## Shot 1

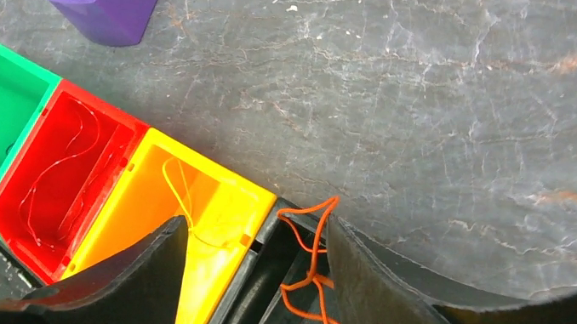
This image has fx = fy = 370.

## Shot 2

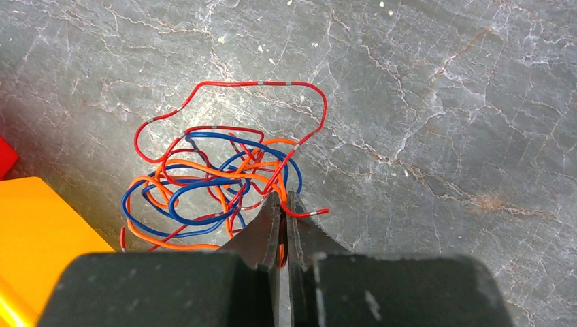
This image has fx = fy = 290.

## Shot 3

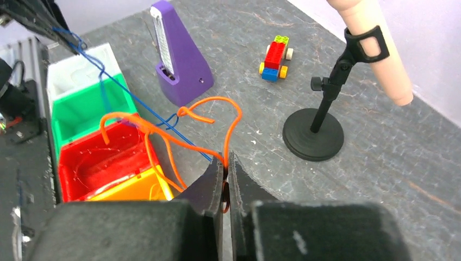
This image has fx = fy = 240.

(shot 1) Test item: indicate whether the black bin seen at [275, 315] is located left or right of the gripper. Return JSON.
{"result": "right"}
